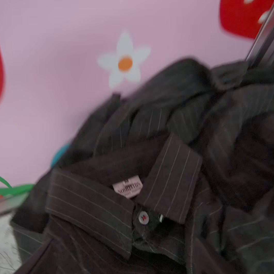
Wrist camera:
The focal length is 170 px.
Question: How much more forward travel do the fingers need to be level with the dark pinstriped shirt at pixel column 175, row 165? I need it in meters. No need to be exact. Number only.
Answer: 0.09

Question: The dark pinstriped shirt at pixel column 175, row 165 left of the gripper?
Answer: nope

